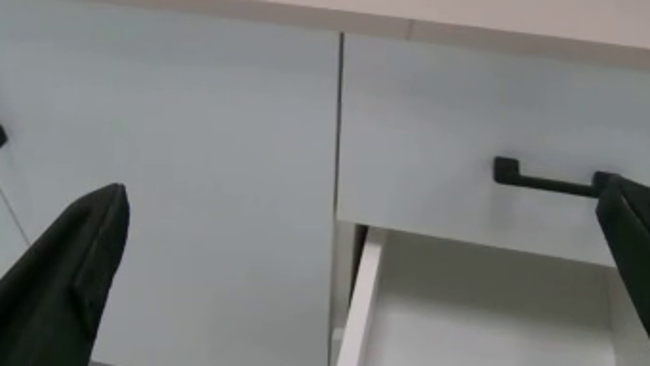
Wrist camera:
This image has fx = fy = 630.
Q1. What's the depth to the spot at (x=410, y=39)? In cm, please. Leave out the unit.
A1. 45.6

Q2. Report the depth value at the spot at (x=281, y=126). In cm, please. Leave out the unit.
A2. 55.6

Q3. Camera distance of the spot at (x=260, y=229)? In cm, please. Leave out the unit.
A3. 65.7

